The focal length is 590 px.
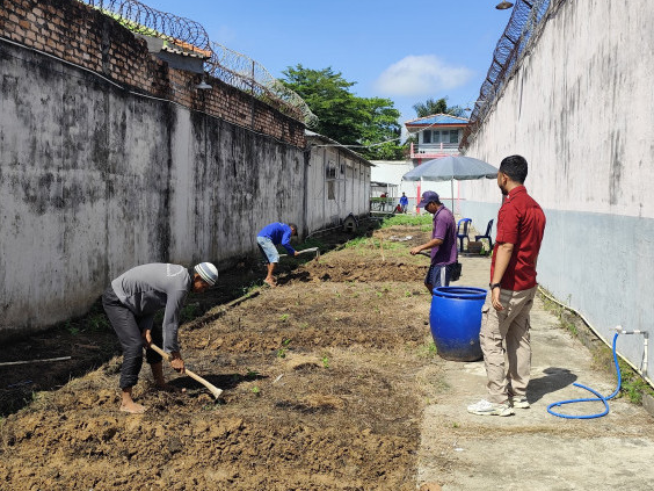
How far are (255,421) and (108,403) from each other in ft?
4.02

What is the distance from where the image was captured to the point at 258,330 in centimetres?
725

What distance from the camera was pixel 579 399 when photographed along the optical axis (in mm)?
4714

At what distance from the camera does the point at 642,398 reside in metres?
4.58

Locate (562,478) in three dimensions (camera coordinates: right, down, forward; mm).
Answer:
(1363, 1345, 3446)

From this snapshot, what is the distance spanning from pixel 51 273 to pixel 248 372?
2.72 m

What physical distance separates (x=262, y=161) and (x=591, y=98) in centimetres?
904

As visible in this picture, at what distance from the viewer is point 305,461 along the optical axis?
12.0 feet

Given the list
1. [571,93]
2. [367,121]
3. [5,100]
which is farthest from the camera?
[367,121]

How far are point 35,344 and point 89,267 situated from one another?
145cm

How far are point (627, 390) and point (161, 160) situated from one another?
7.10 m

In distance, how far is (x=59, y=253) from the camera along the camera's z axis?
679cm

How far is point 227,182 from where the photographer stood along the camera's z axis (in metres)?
12.0

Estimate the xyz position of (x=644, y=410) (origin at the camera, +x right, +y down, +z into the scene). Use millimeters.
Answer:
(2383, 1236, 4476)

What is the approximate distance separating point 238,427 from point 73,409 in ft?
4.61

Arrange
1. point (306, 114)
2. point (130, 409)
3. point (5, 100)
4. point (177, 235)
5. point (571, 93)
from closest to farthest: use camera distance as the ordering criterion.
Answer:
point (130, 409)
point (5, 100)
point (571, 93)
point (177, 235)
point (306, 114)

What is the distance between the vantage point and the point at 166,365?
5.88 m

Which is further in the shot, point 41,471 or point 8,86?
point 8,86

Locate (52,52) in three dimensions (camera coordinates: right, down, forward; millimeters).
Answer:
(-3076, -2160, 6621)

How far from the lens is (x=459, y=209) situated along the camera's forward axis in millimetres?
34816

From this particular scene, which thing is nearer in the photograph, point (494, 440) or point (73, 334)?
point (494, 440)

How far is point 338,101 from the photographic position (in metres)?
41.6

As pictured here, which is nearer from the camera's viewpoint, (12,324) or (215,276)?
(215,276)
